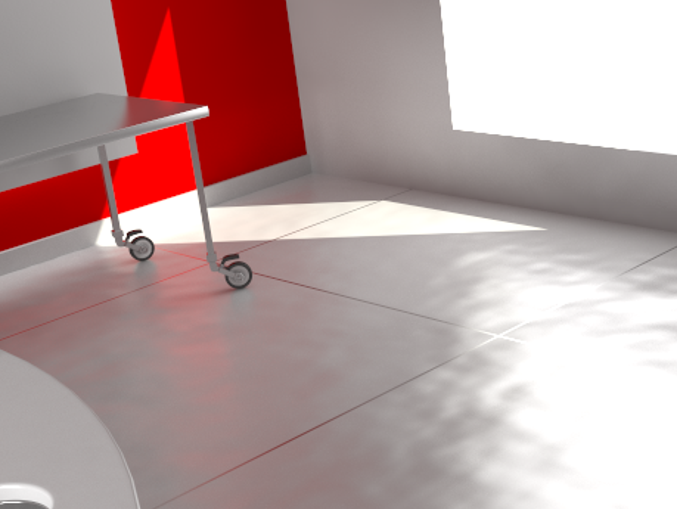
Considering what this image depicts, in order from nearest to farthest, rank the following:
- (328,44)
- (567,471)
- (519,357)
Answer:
(567,471) → (519,357) → (328,44)

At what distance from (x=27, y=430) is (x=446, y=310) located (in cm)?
279

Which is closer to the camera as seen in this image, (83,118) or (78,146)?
(78,146)

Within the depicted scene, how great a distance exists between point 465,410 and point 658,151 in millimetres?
1672

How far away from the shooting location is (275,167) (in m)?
6.18

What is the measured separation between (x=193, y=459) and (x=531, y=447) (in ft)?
2.95

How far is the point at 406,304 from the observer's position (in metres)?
4.43

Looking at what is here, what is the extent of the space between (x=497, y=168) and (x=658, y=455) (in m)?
2.37

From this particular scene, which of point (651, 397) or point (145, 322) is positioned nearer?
point (651, 397)

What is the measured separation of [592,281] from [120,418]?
165 cm

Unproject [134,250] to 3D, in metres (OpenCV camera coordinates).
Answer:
(-0.80, -0.02, 5.26)

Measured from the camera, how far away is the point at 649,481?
10.0ft

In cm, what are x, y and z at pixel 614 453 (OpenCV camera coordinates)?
(69, 50, 322)

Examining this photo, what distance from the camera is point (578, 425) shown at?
134 inches

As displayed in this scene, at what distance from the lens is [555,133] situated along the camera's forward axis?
5.23m

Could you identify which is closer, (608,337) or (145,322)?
(608,337)

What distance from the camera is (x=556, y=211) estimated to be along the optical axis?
5213 millimetres

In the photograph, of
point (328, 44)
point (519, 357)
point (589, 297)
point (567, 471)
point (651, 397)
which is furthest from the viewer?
point (328, 44)

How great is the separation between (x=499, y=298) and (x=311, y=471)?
1250 mm

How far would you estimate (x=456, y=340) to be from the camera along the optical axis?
4.07 meters

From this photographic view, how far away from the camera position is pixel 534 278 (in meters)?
4.52

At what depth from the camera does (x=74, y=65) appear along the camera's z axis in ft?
16.7

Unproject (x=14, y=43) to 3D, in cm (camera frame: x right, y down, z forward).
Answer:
(-119, -78, 492)
